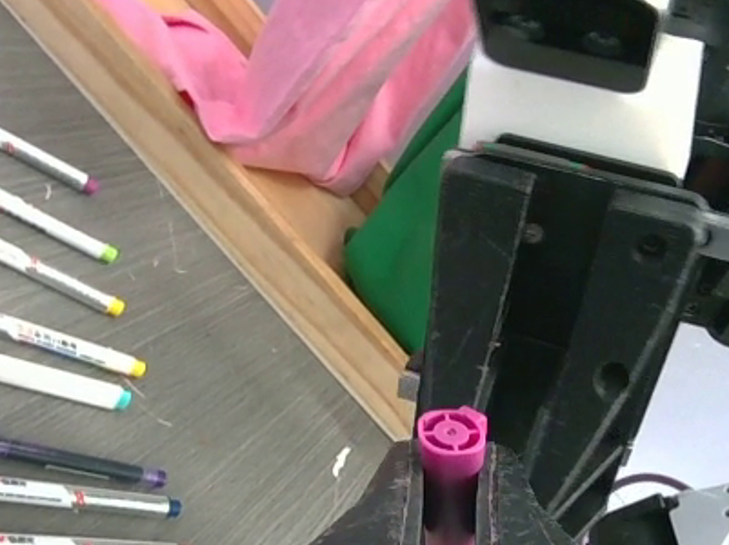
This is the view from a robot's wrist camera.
Query: distance camera the pink cap at (451, 435)
Result: 0.123 meters
Query: For a 0.026 meters opening, is the pink cap at (451, 435) narrow enough?
Result: yes
